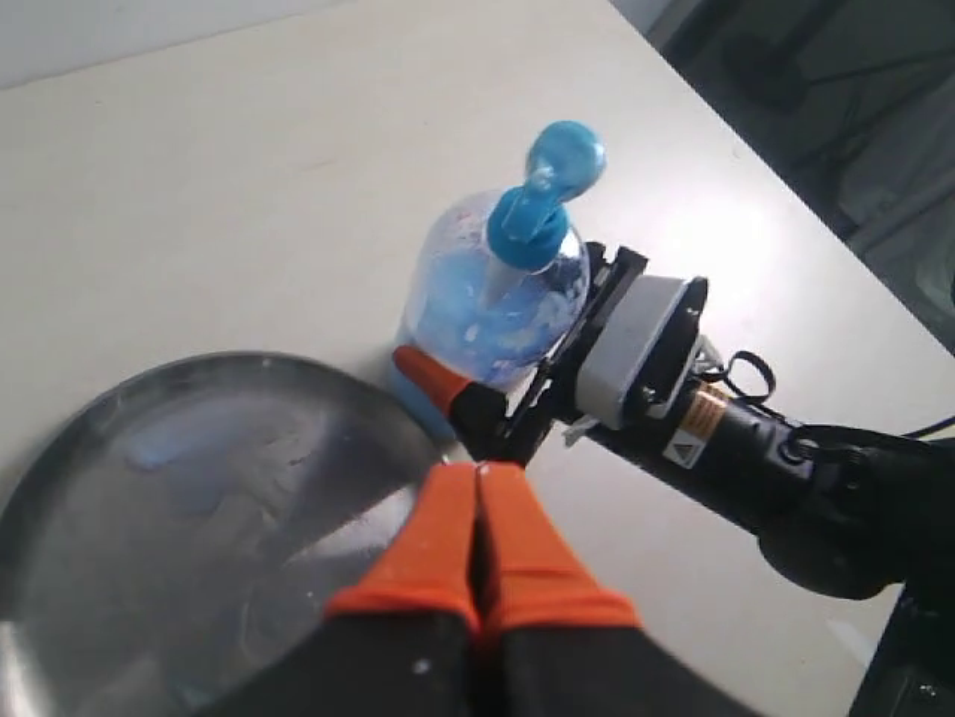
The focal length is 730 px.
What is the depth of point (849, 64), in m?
2.166
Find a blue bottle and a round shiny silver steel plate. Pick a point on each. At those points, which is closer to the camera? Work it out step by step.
Blue bottle: pixel (502, 275), depth ≈ 34.0 cm
Round shiny silver steel plate: pixel (181, 537), depth ≈ 40.4 cm
Depths: 34.0 < 40.4
Closer: blue bottle
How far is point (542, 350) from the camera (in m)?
0.367
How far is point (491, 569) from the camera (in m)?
0.091
